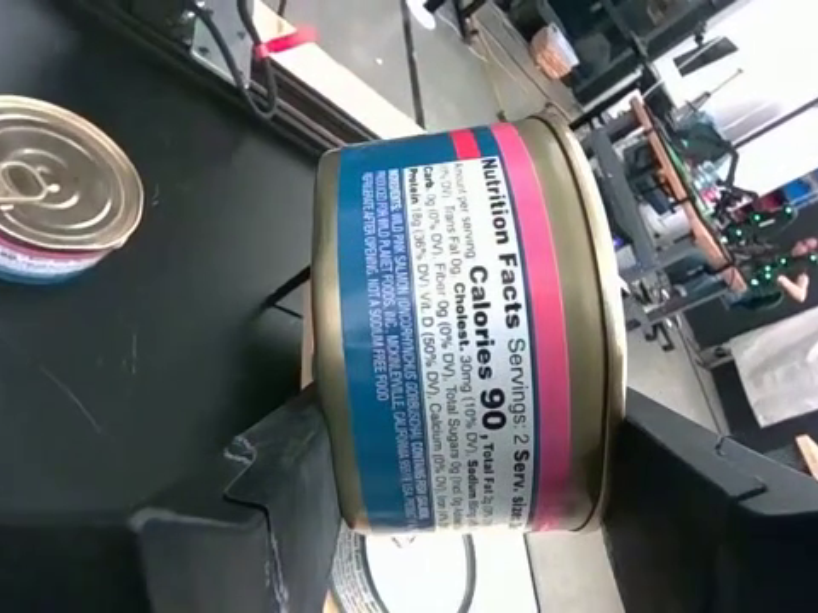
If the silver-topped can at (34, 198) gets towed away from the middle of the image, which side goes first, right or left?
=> Left.
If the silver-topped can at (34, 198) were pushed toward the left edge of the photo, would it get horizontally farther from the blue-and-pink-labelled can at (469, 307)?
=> Yes.
